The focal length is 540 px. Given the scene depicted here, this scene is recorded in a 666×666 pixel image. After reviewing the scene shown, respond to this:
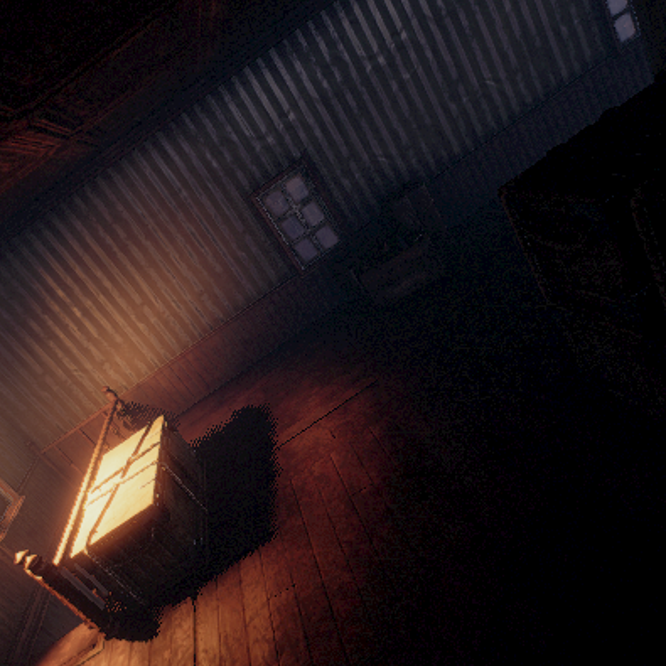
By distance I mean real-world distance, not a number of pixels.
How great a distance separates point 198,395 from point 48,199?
3.79 metres

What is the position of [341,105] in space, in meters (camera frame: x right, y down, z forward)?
(0.08, -3.39, 8.53)

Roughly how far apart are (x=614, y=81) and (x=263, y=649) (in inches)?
386

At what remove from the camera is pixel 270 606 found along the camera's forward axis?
165 inches

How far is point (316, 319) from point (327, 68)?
377cm

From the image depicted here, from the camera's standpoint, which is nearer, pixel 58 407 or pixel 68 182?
pixel 68 182

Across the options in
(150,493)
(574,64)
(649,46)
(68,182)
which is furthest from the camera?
(574,64)

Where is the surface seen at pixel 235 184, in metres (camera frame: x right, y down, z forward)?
(-1.54, -2.25, 8.43)

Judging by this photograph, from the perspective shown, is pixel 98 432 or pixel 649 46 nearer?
pixel 649 46

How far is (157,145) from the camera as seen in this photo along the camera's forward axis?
8022mm

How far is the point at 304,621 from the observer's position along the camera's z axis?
389 cm

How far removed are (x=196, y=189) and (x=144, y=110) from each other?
5.00ft

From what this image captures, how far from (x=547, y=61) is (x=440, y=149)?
205 cm

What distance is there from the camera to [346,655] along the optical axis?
3.47m

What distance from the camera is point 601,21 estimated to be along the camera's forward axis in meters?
9.16

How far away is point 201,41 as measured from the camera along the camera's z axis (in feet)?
18.3

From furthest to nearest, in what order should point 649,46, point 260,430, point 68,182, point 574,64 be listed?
point 574,64 > point 68,182 > point 260,430 > point 649,46

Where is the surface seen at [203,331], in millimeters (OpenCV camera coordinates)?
(-2199, -5, 8897)

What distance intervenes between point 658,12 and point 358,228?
4.77m

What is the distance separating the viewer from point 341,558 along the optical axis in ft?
13.9

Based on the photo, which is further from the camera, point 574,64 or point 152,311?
point 574,64

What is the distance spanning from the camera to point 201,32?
17.3 feet

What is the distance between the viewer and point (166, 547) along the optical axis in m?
5.00
